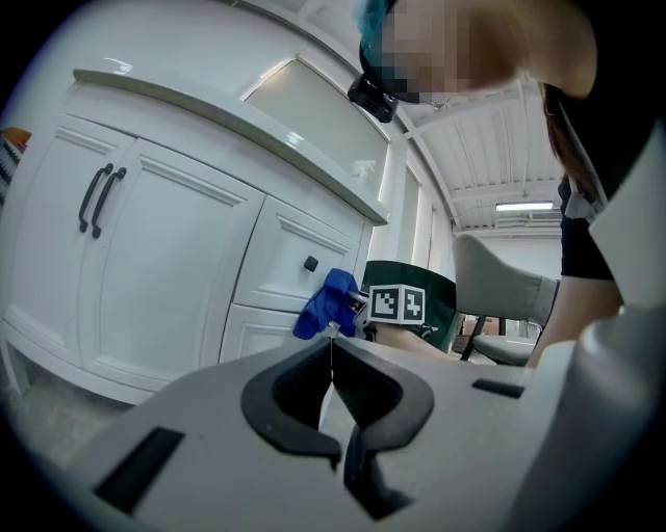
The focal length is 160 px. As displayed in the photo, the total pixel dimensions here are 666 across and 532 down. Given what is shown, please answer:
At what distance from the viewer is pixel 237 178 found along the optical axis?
25.6 cm

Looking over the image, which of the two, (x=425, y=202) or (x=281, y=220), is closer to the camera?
(x=281, y=220)

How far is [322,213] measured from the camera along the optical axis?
0.382 metres

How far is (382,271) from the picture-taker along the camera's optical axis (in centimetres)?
78.6

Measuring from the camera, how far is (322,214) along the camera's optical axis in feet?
1.254

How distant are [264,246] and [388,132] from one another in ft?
7.572

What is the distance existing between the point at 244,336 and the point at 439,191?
11.725 ft

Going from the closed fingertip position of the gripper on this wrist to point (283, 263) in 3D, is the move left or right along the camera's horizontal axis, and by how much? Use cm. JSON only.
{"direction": "left", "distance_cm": 11.2}

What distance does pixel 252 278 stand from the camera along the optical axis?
28.9 centimetres

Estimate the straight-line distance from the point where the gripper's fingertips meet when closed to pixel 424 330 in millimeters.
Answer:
227

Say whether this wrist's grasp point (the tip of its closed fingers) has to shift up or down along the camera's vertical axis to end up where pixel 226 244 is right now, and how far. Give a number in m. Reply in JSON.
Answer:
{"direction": "up", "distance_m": 0.090}

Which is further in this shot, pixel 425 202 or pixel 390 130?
pixel 425 202

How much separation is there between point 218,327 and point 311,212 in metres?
0.321

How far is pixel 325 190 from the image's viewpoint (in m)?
0.382

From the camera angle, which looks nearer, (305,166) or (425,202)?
(305,166)

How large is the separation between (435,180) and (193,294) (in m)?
3.451

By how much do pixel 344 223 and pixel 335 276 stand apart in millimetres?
156

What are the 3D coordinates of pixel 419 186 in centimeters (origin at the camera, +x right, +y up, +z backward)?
(144.6, 128.8, -222.6)

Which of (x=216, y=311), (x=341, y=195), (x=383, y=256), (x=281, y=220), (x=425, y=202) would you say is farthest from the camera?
(x=425, y=202)

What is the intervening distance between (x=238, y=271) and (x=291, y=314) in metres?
0.151

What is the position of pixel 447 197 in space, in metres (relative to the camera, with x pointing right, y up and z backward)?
(2.314, 1.335, -2.572)

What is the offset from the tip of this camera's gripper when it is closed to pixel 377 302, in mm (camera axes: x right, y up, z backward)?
(76, -17, -169)

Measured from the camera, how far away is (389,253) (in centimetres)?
147.9

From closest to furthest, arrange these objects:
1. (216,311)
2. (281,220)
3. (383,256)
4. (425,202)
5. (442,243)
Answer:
(216,311)
(281,220)
(383,256)
(425,202)
(442,243)

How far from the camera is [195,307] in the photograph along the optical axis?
0.227m

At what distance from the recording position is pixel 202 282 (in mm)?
235

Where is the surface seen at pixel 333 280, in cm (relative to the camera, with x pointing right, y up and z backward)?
(0.4, -3.7, -37.3)
